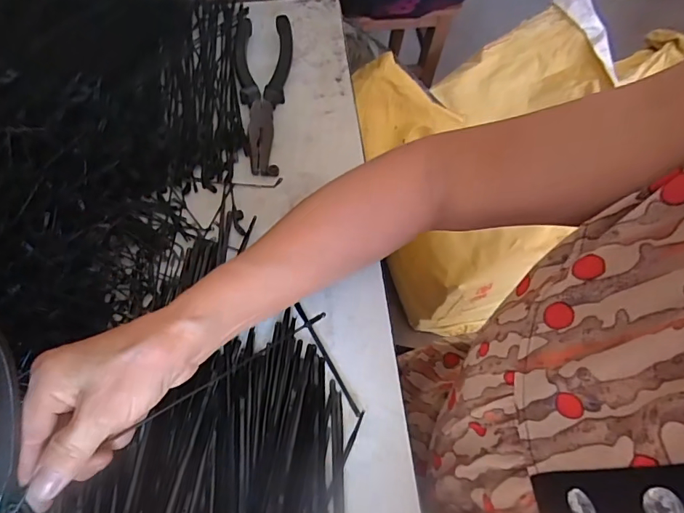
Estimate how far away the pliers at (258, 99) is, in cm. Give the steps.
Edge pixels: (279, 14), (257, 175)
True span across the line of sight ~ 15.4 cm
Apparent span = sqrt((279 - 257)**2 + (175 - 14)**2) = 162 px
Focal length ~ 470 px
Depth = focal length * true span / apparent span = 470 * 15.4 / 162 = 44.7 cm
